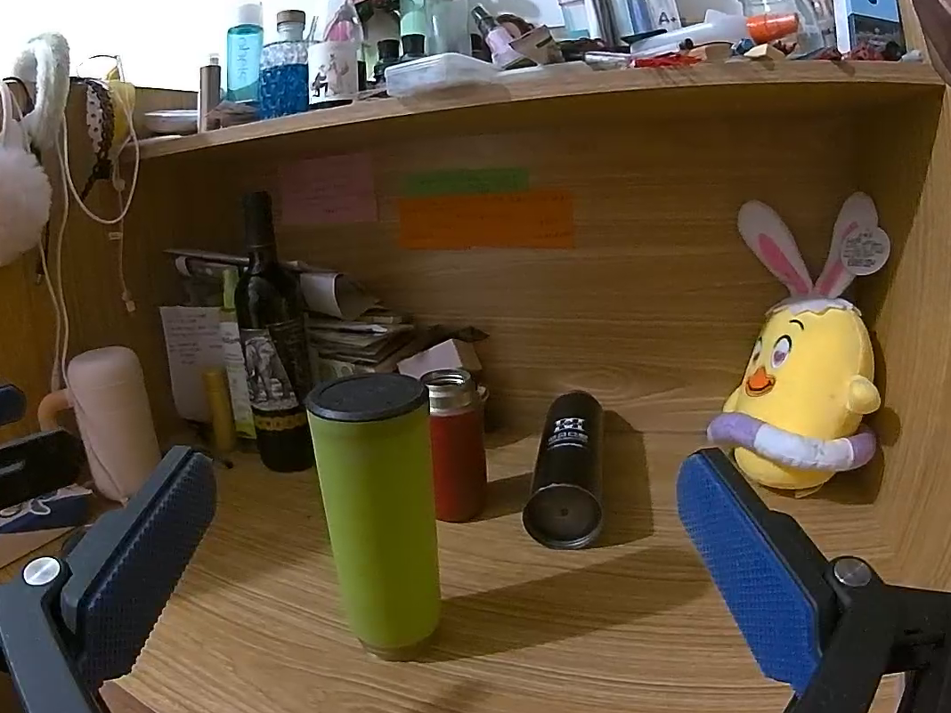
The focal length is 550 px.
> Planning a pinch grasp: is the dark bottle at column 268, row 290 narrower than the 4 cm finger gap?
No.
> Distance of the green cup from the lens?
25.8 cm.
> ok so the dark bottle at column 268, row 290 and the yellow plush chick, which one is further away from the camera in this shot
The dark bottle.
> What's the distance from my viewpoint to the black tumbler?
39.9 cm.
